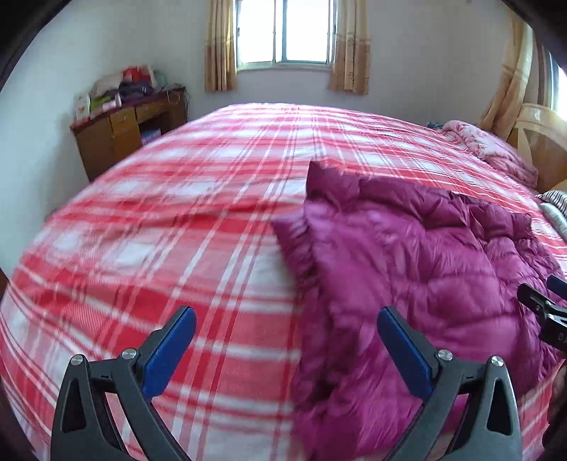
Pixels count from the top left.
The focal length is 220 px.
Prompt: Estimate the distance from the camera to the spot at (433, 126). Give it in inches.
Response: 50.2

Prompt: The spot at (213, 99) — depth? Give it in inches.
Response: 72.5

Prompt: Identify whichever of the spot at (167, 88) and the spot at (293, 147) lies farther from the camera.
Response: spot at (167, 88)

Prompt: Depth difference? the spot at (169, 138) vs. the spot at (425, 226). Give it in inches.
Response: 14.3

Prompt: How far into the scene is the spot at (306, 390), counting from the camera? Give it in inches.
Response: 4.4

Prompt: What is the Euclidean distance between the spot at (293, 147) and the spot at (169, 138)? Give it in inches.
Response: 17.0

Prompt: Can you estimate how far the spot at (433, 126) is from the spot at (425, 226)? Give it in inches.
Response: 68.3

